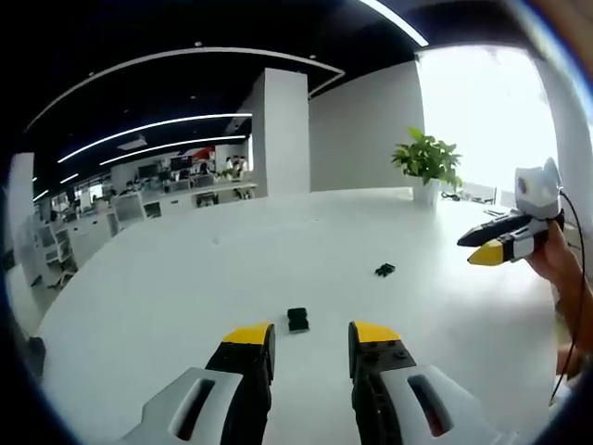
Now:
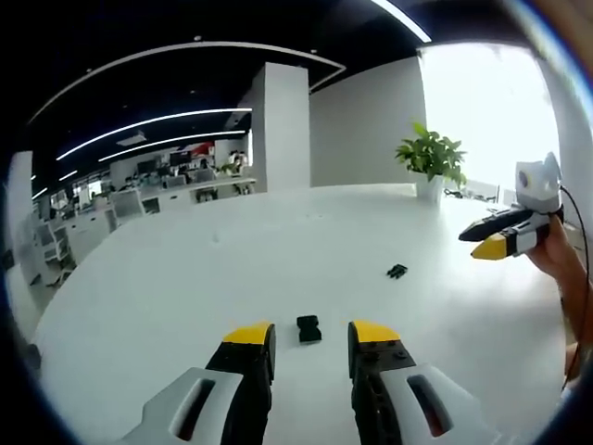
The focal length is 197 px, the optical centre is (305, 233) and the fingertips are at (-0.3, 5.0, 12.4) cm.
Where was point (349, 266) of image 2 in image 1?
[343, 267]
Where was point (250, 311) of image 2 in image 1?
[248, 311]
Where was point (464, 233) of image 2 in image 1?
[463, 238]
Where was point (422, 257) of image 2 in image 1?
[418, 260]
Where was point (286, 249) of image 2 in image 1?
[283, 251]
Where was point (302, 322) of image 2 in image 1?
[292, 313]
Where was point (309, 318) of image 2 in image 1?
[299, 310]
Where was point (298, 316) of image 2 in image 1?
[289, 308]
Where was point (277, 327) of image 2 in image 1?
[276, 326]
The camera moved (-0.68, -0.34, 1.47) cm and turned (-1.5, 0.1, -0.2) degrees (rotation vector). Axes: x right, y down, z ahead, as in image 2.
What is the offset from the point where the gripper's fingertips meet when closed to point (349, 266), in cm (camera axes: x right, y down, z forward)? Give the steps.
Match in image 1: (343, 267)
Lens distortion: small
Without the rotation = (343, 267) rotated by (1.5, -0.1, 0.2) degrees = (342, 262)
Shift in x = 342 - 349 = -7 px, too small to triangulate
Depth by eye ~ 28.0 cm
Right of the camera ~ 6.5 cm
Down from the camera ~ 4.8 cm
From the fingertips = (right, down, depth) - fingertips = (6.5, 4.8, 28.0) - (-0.3, 5.0, 12.4) = (6.8, -0.2, 15.6) cm
Between the fingers? no
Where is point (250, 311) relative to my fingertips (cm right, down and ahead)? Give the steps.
Match in image 1: (248, 311)
Lens distortion: small
Without the rotation = (248, 311) rotated by (1.5, -0.1, 0.2) degrees = (248, 305)
Shift in y = 305 - 311 = -6 px, too small to triangulate
Depth by eye ~ 19.5 cm
Right of the camera ~ -5.9 cm
Down from the camera ~ 8.4 cm
From the fingertips = (right, down, depth) - fingertips = (-5.9, 8.4, 19.5) - (-0.3, 5.0, 12.4) = (-5.6, 3.4, 7.1) cm
Between the fingers? no
